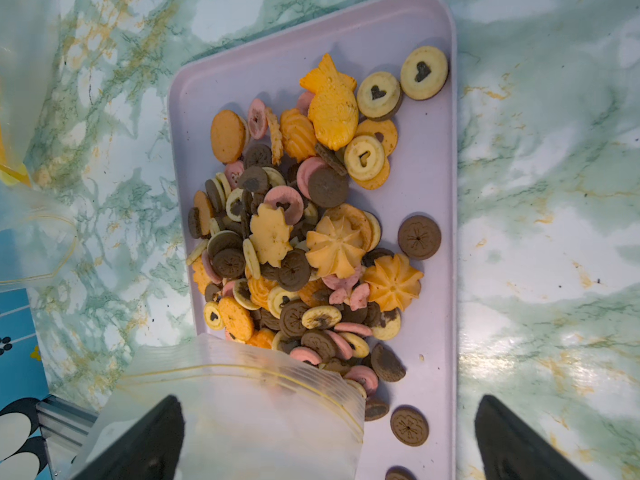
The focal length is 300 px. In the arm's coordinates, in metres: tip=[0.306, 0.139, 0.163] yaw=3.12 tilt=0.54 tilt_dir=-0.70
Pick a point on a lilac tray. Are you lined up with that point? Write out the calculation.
Lilac tray: at (368, 36)
Spot straight below the gripper: (403, 292)
Offset right in the image ≈ -0.033 m
Offset up in the image ≈ 0.171 m
Image right, in the arm's axes = (cos(yaw), sin(yaw)) = (cos(3.12), sin(3.12)) = (-1.000, 0.022)
Image up, in the arm's axes = (-sin(yaw), cos(yaw)) = (-0.022, -1.000)
Move = offset right × image right + offset up × image up = -0.033 × (-1.000, 0.022) + 0.171 × (-0.022, -1.000) = (0.029, -0.172) m
Target = tip + move = (0.306, 0.139) + (0.029, -0.172) = (0.335, -0.033) m
Length of the move = √(0.029² + (-0.172)²) = 0.174 m
Lined up (within 0.02 m)? 0.174 ≥ 0.02, so no
